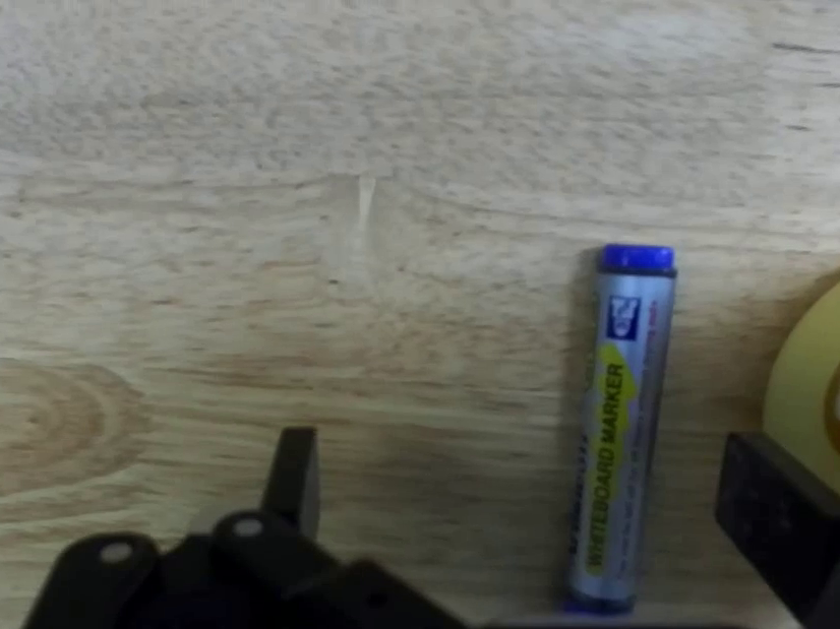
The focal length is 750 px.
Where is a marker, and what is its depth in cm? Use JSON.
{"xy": [638, 267], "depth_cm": 17.5}
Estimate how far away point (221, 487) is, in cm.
19.6
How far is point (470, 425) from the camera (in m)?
0.197
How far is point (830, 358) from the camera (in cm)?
17.0
